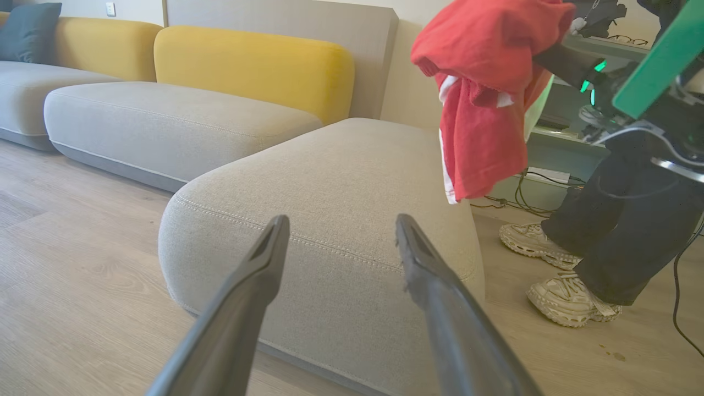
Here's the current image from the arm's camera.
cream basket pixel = Not found
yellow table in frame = N
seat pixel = (x=340, y=165)
